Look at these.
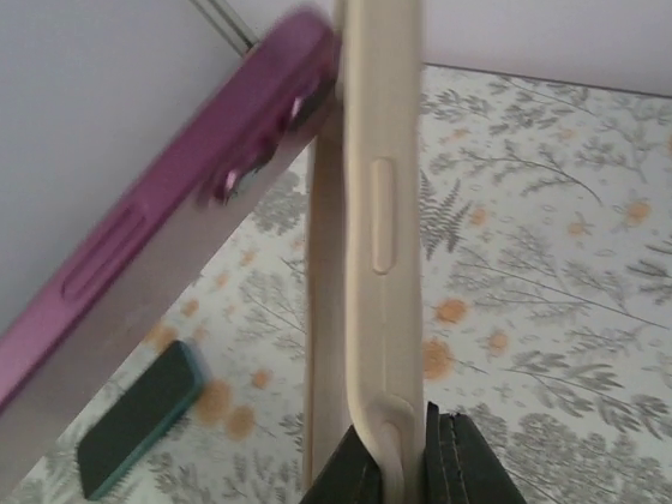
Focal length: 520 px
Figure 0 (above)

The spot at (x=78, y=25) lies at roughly 67.1 cm from the camera.
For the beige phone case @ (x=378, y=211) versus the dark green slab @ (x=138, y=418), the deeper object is the dark green slab.
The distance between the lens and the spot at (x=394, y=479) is 7.3 cm.
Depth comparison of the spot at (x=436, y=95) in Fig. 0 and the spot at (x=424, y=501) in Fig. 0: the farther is the spot at (x=436, y=95) in Fig. 0.
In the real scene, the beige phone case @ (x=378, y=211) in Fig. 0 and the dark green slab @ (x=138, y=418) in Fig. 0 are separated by 48.0 cm, point to point.
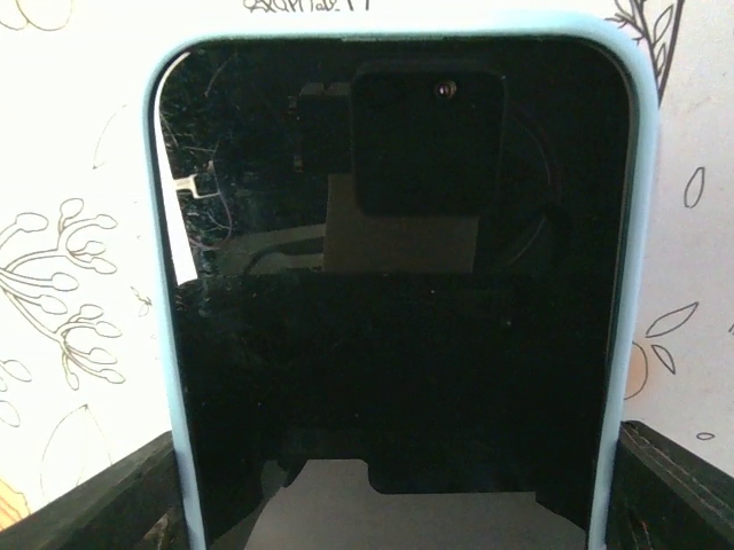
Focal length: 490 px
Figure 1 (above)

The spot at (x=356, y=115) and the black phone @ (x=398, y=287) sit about 2.8 cm from each other.
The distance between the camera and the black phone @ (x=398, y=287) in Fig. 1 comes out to 8.2 cm.
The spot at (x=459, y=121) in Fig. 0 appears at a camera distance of 46.3 cm.
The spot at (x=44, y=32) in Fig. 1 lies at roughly 7.9 cm from the camera.
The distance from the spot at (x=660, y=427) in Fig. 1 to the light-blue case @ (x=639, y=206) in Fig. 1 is 4.8 cm.
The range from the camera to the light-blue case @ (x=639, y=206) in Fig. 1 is 7.4 cm.
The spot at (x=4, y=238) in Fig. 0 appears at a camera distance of 69.6 cm.
